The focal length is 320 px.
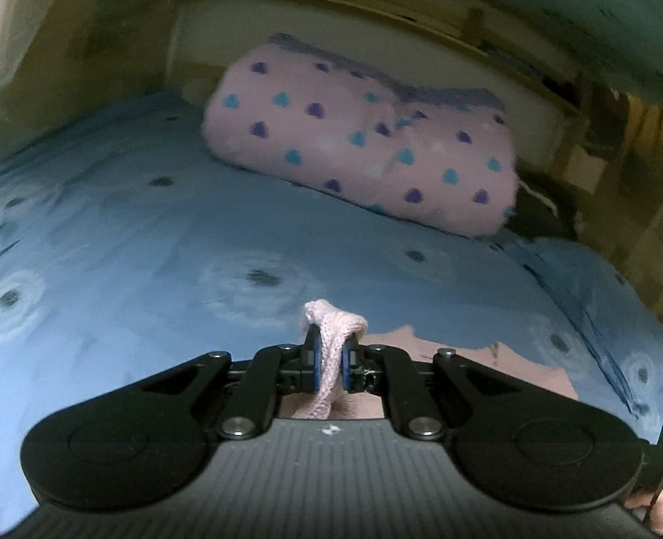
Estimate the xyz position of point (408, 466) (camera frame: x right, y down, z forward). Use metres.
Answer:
(0.014, 0.037, 0.050)

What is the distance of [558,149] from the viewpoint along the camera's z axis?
1176 mm

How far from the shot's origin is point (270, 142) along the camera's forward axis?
2.333 feet

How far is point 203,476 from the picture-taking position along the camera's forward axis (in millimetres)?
45

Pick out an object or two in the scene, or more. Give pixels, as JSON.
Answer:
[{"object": "pink knitted sweater", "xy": [333, 331]}]

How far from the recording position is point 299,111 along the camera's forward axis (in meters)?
0.681

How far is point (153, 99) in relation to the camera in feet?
3.441

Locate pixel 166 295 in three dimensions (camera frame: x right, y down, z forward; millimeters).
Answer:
(-212, 35, 370)

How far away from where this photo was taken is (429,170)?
2.344 ft

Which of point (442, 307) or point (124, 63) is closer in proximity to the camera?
point (442, 307)

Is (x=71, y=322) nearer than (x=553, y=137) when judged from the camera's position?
Yes

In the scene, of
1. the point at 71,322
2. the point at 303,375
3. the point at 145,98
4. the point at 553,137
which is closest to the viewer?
the point at 303,375

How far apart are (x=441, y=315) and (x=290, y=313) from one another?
25.5 cm

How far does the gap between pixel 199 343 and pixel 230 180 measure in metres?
0.507

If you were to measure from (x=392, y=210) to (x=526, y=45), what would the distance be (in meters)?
1.154

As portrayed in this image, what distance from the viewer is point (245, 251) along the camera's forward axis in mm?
504

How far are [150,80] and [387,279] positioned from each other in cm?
129.1

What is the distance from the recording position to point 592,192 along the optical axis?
0.973 meters
